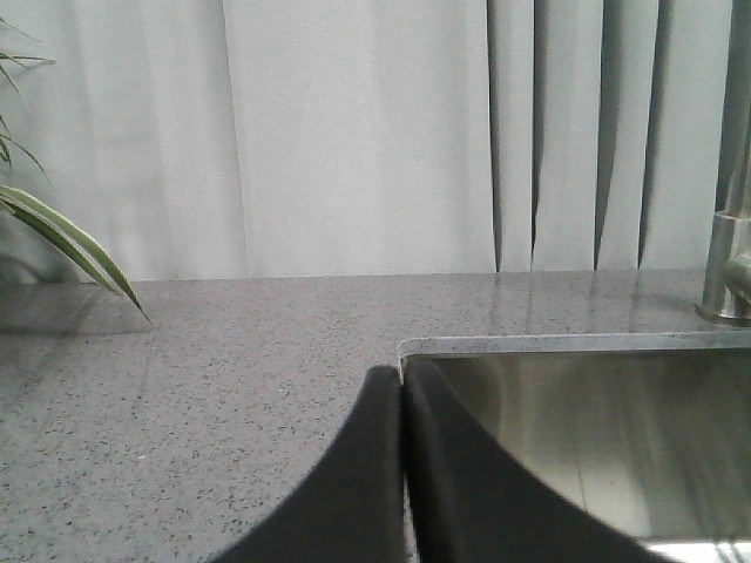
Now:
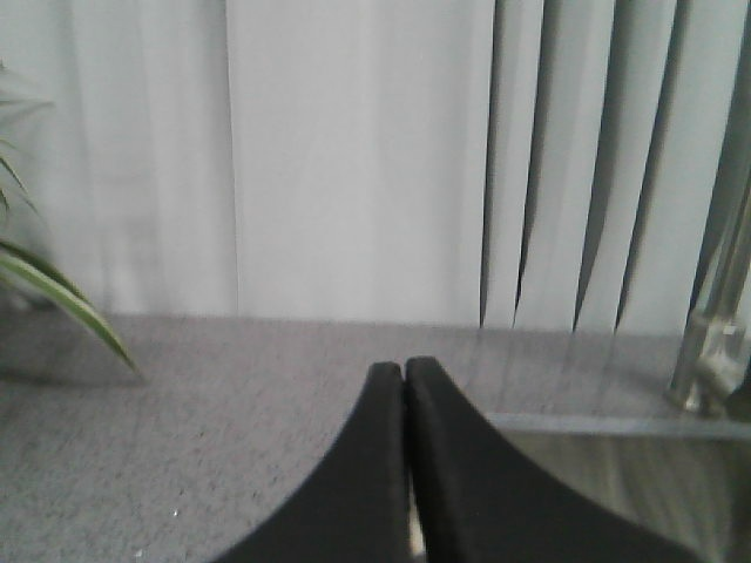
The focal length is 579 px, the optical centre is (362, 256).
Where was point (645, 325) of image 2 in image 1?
[669, 257]
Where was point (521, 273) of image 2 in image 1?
[535, 212]
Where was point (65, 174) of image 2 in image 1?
[68, 138]
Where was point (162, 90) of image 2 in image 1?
[159, 42]
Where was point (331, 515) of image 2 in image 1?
on the gripper
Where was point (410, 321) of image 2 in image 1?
[423, 272]
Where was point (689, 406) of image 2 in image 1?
[724, 316]
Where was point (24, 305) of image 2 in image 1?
[31, 278]
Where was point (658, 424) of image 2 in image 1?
[693, 335]
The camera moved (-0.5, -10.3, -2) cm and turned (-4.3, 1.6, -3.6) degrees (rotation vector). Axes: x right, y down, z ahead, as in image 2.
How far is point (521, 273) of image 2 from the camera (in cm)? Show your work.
Match in image 1: (535, 212)
Lens distortion: small
With the camera's turn undone = (535, 212) rotated by (4.3, -1.6, 3.6) degrees = (523, 179)
Disparity in y = 179 - 273 = -94 px
Pixels from centre = 179 - 256 = -77 px
Depth = (focal length * move down - pixels from centre * move ahead) / disparity = (579 * (-10.3) - (-77) * (-2)) / (-94) = (-5963.7 - 154) / (-94) = -6117.7 / (-94) = 65.1 cm
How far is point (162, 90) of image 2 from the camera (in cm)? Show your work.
Match in image 1: (159, 42)
Lens distortion: small
With the camera's turn undone = (159, 42) rotated by (4.3, -1.6, 3.6) degrees = (150, -25)
Disparity in y = -25 - 90 = -115 px
Pixels from centre = -25 - 256 = -281 px
Depth = (focal length * move down - pixels from centre * move ahead) / disparity = (579 * (-10.3) - (-281) * (-2)) / (-115) = (-5963.7 - 562) / (-115) = -6525.7 / (-115) = 56.7 cm
